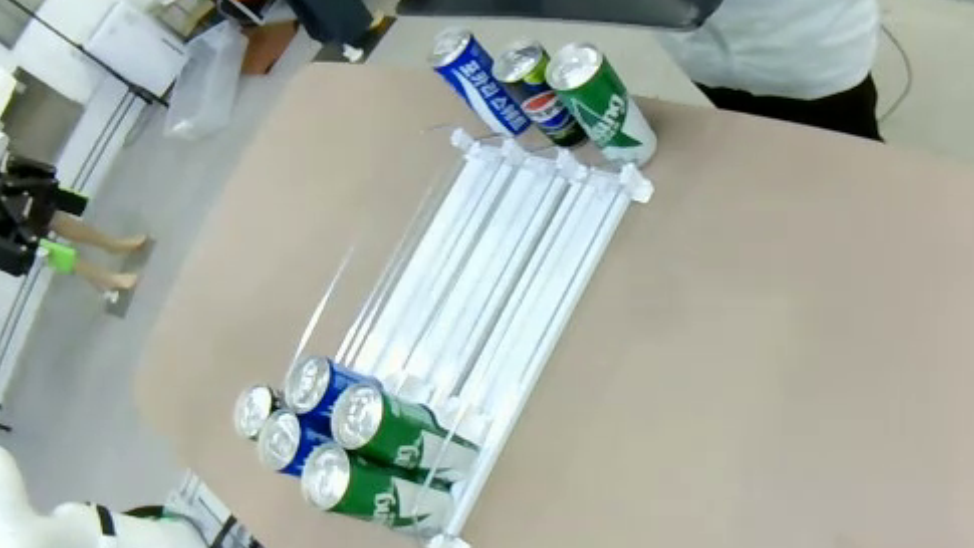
The width of the green can at 583,77 is 2.0 inches.
